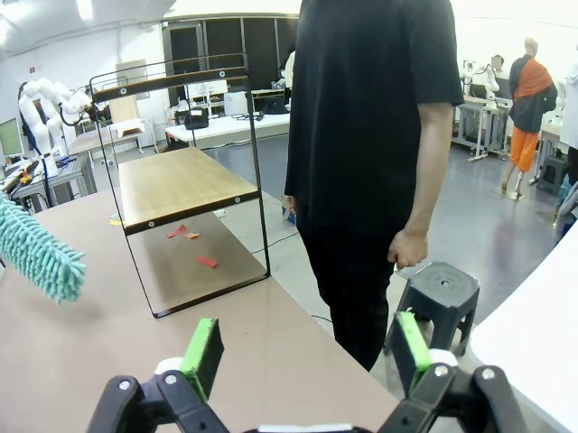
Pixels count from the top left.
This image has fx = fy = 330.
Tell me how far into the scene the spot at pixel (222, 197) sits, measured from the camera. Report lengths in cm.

Close to 46.7 cm.

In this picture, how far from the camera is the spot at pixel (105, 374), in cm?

36.7 cm or so.

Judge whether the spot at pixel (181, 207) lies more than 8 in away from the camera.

Yes.

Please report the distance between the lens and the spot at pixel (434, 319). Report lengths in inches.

The spot at pixel (434, 319) sits about 43.1 in away.

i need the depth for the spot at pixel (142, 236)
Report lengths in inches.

Approximately 28.5 in.

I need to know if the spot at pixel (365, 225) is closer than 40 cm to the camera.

No.

